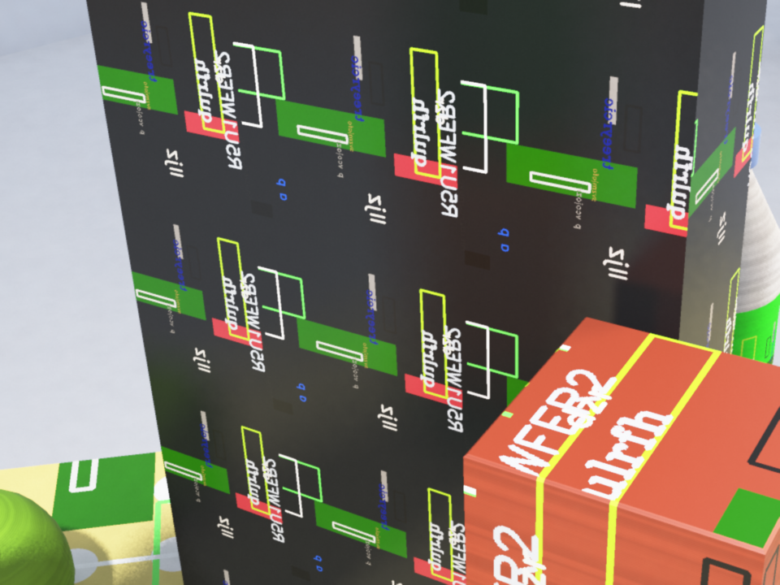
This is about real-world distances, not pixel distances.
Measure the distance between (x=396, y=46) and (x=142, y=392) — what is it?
6.035 feet

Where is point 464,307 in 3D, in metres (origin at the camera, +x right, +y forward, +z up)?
(0.022, 0.396, -0.004)

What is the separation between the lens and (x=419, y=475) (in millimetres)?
439

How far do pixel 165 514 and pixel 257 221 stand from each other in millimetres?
230

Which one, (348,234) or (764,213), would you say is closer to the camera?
(348,234)

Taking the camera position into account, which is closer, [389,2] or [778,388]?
[778,388]

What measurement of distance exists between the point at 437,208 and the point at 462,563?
0.436ft

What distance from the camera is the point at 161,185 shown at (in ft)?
1.438

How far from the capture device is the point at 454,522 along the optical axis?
1.447 ft

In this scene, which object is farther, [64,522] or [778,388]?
[64,522]

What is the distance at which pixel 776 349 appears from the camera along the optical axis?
2165mm

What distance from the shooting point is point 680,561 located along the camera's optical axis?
11.43 inches

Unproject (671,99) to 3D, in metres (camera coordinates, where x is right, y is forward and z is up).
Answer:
(0.070, 0.330, 0.048)

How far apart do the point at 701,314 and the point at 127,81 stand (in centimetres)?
19.3

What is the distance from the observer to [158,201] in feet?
1.453

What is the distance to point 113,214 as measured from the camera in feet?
8.861

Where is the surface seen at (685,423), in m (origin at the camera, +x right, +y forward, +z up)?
(0.070, 0.316, -0.031)

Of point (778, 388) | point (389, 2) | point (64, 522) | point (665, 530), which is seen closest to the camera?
point (665, 530)

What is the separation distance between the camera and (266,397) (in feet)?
1.511

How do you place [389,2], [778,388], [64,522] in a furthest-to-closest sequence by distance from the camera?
[64,522] > [389,2] > [778,388]

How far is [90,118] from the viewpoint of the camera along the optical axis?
123.91 inches

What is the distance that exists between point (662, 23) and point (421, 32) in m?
0.068

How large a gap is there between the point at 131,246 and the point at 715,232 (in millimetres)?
202
